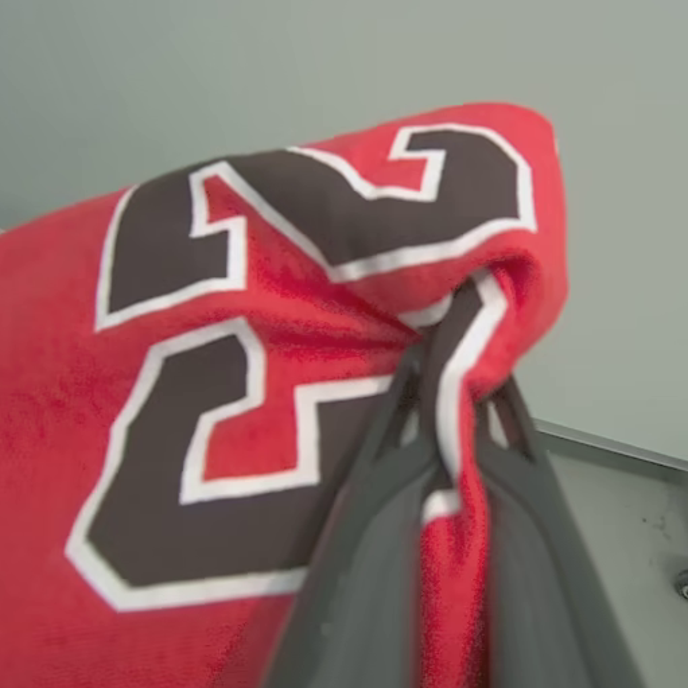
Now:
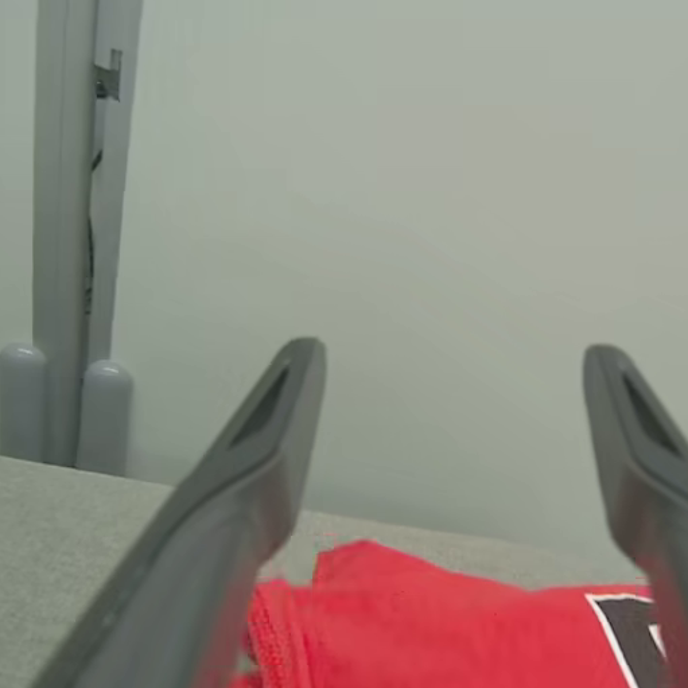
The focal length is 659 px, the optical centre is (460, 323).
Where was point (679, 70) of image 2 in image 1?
out of view
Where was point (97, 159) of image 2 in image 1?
out of view
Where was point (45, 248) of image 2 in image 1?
out of view
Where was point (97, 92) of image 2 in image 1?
out of view
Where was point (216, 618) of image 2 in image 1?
on the gripper
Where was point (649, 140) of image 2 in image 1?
out of view
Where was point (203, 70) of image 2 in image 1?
out of view
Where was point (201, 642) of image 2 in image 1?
on the gripper
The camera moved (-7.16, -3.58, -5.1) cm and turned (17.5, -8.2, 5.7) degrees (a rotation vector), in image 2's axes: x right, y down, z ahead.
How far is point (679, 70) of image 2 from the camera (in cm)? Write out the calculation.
Match in image 1: out of view, so can't triangulate
Depth by eye: about 48.7 cm
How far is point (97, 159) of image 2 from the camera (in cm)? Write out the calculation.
Match in image 1: out of view, so can't triangulate
Depth by eye: about 50.0 cm
